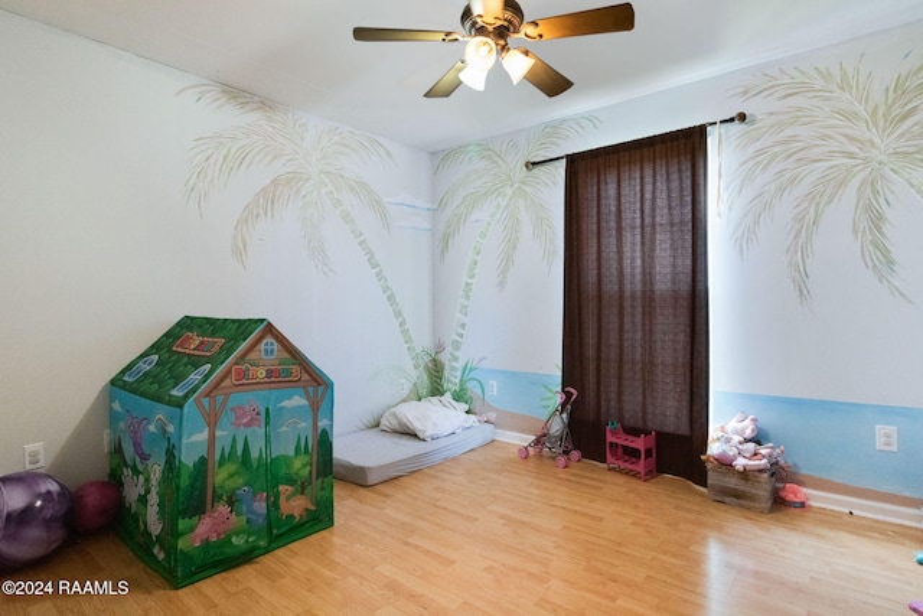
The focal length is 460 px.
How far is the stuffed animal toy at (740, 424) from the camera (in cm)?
272.9
